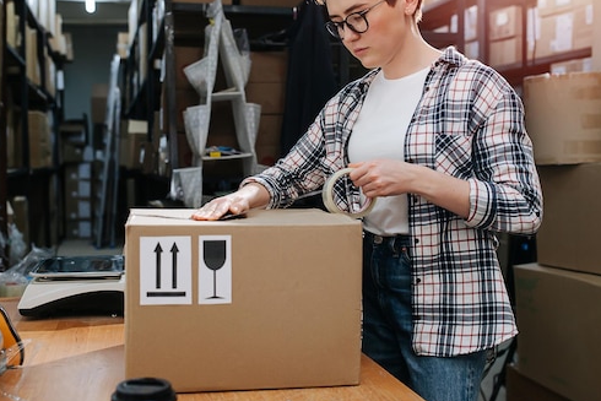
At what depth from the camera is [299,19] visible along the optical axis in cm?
280

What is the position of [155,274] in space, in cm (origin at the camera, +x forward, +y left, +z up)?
(92, 20, -10)

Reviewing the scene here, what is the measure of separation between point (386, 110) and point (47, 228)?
5796 mm

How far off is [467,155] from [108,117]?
295 inches

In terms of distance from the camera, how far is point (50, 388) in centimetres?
101

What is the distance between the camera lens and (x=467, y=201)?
44.4 inches

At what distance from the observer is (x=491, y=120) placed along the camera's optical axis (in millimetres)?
1185

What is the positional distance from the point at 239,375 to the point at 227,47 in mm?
1982

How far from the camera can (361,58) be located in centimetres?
136

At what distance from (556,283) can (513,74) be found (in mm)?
2317

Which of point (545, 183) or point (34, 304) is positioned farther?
point (545, 183)

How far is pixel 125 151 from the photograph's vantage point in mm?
7060

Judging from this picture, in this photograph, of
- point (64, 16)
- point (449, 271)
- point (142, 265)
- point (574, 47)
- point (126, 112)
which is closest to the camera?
point (142, 265)

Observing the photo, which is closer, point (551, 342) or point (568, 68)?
point (551, 342)

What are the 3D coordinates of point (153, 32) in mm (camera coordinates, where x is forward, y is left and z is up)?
(4060, 888, 1018)

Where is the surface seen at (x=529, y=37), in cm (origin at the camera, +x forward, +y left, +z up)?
(416, -139, 99)

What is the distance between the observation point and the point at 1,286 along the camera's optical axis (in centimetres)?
176

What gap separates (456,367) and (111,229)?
271 inches

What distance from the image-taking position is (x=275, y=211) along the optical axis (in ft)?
3.74

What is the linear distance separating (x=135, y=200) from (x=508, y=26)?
440cm

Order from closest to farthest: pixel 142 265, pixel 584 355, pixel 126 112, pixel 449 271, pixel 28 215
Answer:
pixel 142 265, pixel 449 271, pixel 584 355, pixel 28 215, pixel 126 112

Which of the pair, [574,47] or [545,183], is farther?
[574,47]

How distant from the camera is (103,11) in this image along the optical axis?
9.03m
